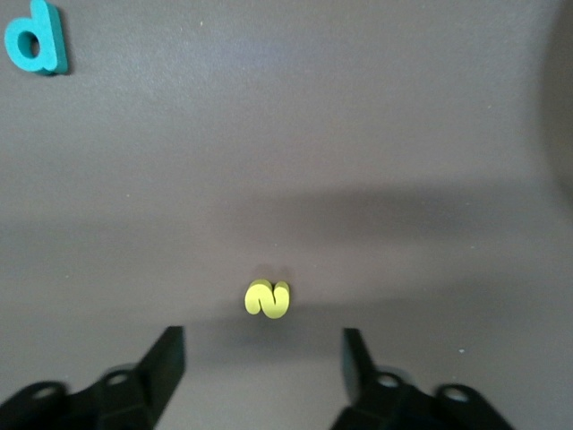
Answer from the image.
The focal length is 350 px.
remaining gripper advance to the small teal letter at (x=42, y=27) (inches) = 0.8
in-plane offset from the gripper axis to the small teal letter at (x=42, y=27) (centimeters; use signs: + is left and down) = [10.8, -15.0]
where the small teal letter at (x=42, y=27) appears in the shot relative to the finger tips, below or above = above
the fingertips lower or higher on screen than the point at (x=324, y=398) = higher
